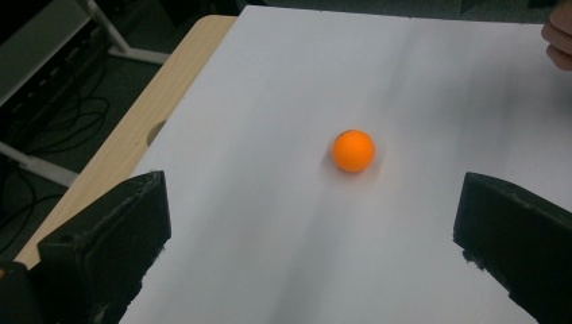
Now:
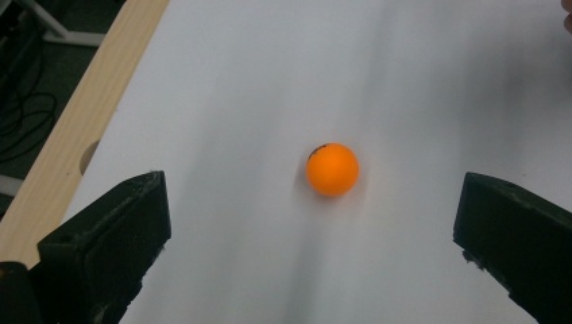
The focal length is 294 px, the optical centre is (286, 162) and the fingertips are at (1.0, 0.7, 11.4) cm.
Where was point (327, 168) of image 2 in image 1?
[349, 149]
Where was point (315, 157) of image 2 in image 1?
[340, 139]
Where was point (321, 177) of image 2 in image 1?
[344, 156]
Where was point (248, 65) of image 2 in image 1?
[293, 72]
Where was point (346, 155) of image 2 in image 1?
[365, 140]
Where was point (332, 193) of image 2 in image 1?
[352, 170]
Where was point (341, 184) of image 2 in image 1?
[360, 163]
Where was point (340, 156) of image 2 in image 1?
[360, 140]
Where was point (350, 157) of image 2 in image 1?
[368, 142]
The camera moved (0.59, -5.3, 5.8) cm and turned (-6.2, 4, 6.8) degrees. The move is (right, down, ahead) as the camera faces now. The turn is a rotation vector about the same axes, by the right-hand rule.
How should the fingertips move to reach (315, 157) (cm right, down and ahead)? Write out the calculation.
Same point in image 1: (340, 139)
Lens distortion: small
Corrected for the turn = (340, 139) rotated by (6.2, -4, -6.8) degrees = (315, 102)
Parallax in y = 102 - 157 = -55 px
Pixels from centre = 102 - 162 = -60 px
Depth = (focal length · move down - pixels from centre · move ahead) / parallax = (294 · (-5.3) - (-60) · 5.8) / (-55) = (-1558.2 - (-348)) / (-55) = -1210.2 / (-55) = 22.0 cm
Right of the camera = (x - centre x) · depth / focal length = (315 - 286) · 22.0 / 294 = 2.2 cm
Down from the camera = (y - centre y) · depth / focal length = (157 - 162) · 22.0 / 294 = -0.4 cm
From the fingertips = (right, down, depth) - fingertips = (2.2, -0.4, 22.0) - (1.0, 0.7, 11.4) = (1.2, -1.1, 10.6) cm
If I closed now, would that point be between the fingertips? no
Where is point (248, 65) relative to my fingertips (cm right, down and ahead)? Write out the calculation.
Same point in image 1: (293, 72)
Lens distortion: small
Corrected for the turn = (293, 72) rotated by (6.2, -4, -6.8) degrees = (259, 37)
Parallax in y = 37 - 65 = -28 px
Pixels from centre = 37 - 162 = -125 px
Depth = (focal length · move down - pixels from centre · move ahead) / parallax = (294 · (-5.3) - (-125) · 5.8) / (-28) = (-1558.2 - (-725)) / (-28) = -833.2 / (-28) = 29.8 cm
Right of the camera = (x - centre x) · depth / focal length = (248 - 286) · 29.8 / 294 = -3.9 cm
Down from the camera = (y - centre y) · depth / focal length = (65 - 162) · 29.8 / 294 = -9.8 cm
From the fingertips = (right, down, depth) - fingertips = (-3.9, -9.8, 29.8) - (1.0, 0.7, 11.4) = (-4.9, -10.5, 18.4) cm
If I closed now, would that point be between the fingertips? no
